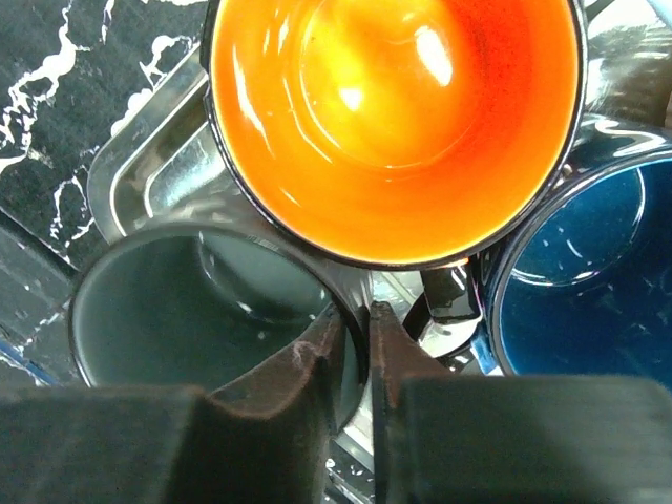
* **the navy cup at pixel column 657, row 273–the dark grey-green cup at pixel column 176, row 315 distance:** 18.5 centimetres
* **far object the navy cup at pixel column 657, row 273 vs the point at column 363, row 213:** The navy cup at pixel column 657, row 273
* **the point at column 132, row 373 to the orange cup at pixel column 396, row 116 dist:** 12.6 centimetres
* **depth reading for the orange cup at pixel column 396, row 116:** 16.3 centimetres
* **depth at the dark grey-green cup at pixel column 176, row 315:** 18.0 centimetres
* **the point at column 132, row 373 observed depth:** 15.7 centimetres
